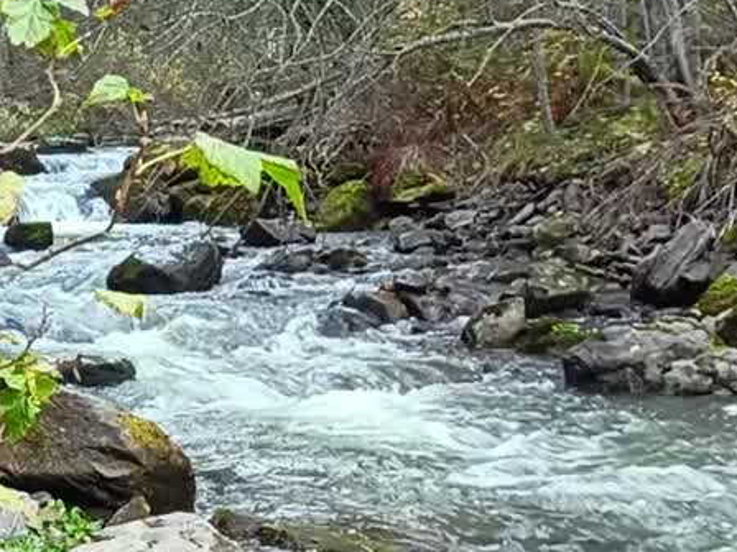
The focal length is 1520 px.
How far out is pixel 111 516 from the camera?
261 inches

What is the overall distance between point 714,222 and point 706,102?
5.67 ft

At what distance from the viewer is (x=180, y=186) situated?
17.0 m

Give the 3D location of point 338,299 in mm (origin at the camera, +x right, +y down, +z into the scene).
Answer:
(-239, 193, 12224)

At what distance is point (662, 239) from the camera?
12.6 meters

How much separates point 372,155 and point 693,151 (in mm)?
4605

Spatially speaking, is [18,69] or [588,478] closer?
[588,478]

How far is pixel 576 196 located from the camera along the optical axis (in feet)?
47.9

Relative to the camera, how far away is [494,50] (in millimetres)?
13862

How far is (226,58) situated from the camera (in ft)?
39.2

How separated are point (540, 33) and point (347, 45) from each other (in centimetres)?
338

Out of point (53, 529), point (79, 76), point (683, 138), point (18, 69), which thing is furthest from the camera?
point (18, 69)

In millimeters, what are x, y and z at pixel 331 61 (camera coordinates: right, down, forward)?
(-297, -1759, 12595)

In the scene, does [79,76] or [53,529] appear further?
[79,76]

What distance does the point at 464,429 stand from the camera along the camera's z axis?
8598 mm

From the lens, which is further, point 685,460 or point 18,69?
point 18,69

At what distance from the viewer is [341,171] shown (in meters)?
17.3

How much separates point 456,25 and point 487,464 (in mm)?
7209

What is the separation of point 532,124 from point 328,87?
338 cm

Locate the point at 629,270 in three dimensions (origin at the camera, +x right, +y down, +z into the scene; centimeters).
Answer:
(212, -5, 1227)

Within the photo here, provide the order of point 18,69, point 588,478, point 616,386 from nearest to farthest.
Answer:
1. point 588,478
2. point 616,386
3. point 18,69

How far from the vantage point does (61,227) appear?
56.7 ft

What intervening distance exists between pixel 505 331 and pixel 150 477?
4471 mm
